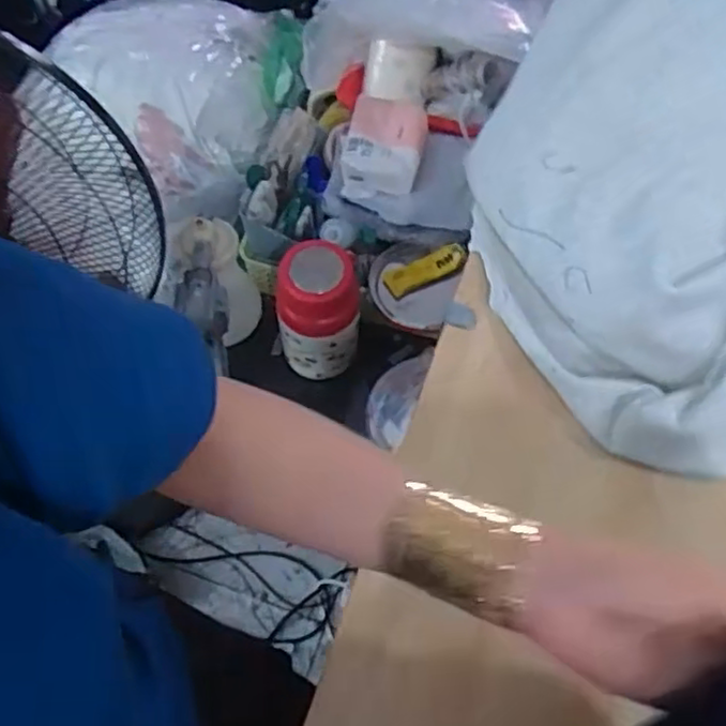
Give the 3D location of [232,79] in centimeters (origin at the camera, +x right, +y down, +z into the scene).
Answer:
(-24.8, -53.9, 136.4)

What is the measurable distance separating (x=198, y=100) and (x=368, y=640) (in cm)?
114.8

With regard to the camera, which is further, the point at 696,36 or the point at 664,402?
the point at 696,36

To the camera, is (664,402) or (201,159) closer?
(664,402)

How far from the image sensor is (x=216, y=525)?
4.245 feet

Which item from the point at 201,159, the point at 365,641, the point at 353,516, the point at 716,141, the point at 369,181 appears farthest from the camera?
the point at 201,159

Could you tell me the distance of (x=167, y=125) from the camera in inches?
51.04

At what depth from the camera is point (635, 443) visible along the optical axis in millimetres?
521

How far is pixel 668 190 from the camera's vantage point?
54.0cm

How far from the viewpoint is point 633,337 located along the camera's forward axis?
0.519 m

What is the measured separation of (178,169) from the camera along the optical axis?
4.308ft

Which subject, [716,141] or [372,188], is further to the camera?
[372,188]

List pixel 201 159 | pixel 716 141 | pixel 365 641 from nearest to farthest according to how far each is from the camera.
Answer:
pixel 365 641 < pixel 716 141 < pixel 201 159

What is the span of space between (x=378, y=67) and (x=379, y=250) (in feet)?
0.914

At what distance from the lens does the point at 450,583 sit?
13.01 inches

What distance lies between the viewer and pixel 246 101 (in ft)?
4.458

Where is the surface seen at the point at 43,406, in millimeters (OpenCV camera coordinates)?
(-103, 14, 231)

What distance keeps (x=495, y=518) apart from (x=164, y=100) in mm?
1195

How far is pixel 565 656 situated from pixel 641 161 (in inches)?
15.59

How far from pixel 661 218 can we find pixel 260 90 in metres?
1.020

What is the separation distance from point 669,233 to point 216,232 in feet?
1.661

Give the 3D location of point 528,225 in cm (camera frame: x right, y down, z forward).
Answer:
(13.6, -11.3, 58.7)

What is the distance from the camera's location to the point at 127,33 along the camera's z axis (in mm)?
1375
